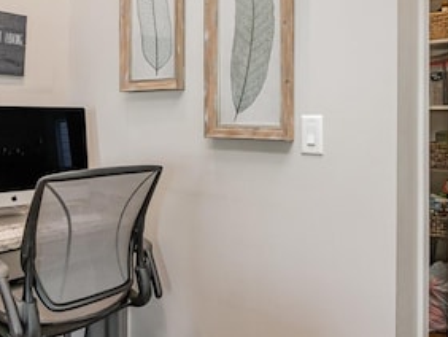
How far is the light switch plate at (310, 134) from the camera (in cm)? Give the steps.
Edge pixels: (311, 114), (312, 155)
True size ≈ 13.4 cm
Size in pixels = sqrt((312 - 311)^2 + (155 - 114)^2) = 41 px
Focal length ≈ 470 px
Depth = focal length * true size / size in pixels = 470 * 13.4 / 41 = 153.6 cm
